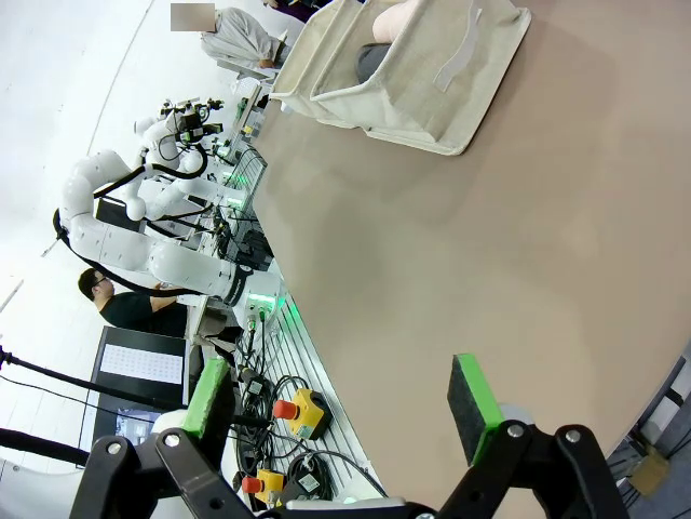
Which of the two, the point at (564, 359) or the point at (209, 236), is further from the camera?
The point at (209, 236)

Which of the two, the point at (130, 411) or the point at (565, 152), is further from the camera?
The point at (130, 411)

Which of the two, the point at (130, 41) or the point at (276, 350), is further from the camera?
The point at (130, 41)

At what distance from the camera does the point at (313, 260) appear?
67.1 cm

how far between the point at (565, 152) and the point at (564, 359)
17.5 cm

